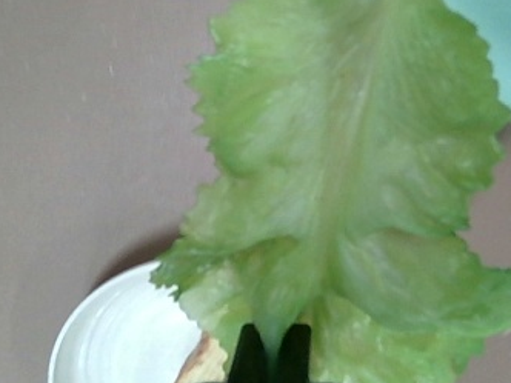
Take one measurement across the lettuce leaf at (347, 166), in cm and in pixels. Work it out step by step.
Actual size ~ 7.6 cm
Edge pixels: (199, 195), (496, 139)
Apparent size = sqrt((496 - 199)**2 + (195 - 139)**2) = 302 px
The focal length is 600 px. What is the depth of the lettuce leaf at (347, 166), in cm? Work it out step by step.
Distance from the camera = focal length * actual size / apparent size = 600 * 7.6 / 302 = 15.1 cm
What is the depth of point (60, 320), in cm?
35.8
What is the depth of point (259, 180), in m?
0.143
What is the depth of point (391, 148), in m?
0.143
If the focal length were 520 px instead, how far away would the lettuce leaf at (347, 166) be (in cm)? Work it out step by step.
Distance from the camera = focal length * actual size / apparent size = 520 * 7.6 / 302 = 13.1 cm
